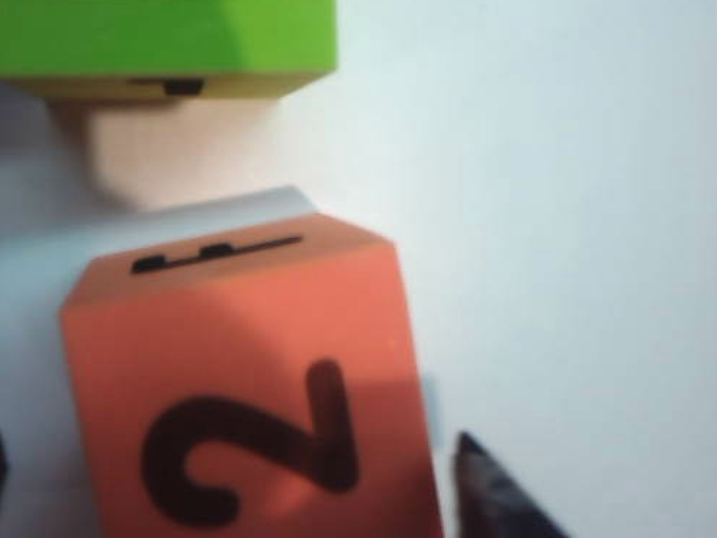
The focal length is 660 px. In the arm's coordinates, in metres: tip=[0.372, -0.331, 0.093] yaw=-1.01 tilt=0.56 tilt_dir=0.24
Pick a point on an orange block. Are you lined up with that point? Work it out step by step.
Orange block: pixel (243, 360)
Spot straight below the gripper: (225, 455)
Offset right in the image ≈ 0.002 m
Offset up in the image ≈ 0.014 m
Image right, in the arm's axes = (cos(yaw), sin(yaw)) = (cos(-1.01), sin(-1.01)) = (0.532, -0.847)
Image up, in the arm's axes = (-sin(yaw), cos(yaw)) = (0.847, 0.532)
Move = offset right * image right + offset up * image up = 0.002 * (0.532, -0.847) + 0.014 * (0.847, 0.532) = (0.013, 0.006) m
Goal = tip + move = (0.372, -0.331) + (0.013, 0.006) = (0.385, -0.325) m
Length of the move = sqrt(0.013^2 + 0.006^2) = 0.014 m
Lined up (within 0.02 m)? 0.014 < 0.02, so yes
